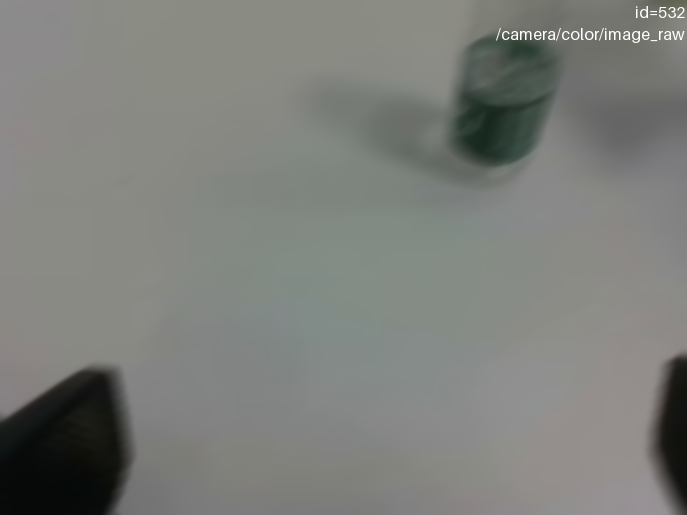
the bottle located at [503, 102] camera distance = 14.3 inches.
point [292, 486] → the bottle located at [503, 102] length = 9.1 inches.
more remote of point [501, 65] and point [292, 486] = Point [501, 65].
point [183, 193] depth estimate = 16.2 inches.
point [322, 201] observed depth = 16.1 inches.
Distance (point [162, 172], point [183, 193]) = 0.9 inches.
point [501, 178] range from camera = 16.2 inches.
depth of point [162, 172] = 16.6 inches.
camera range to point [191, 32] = 20.0 inches.
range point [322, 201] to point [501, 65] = 5.2 inches.
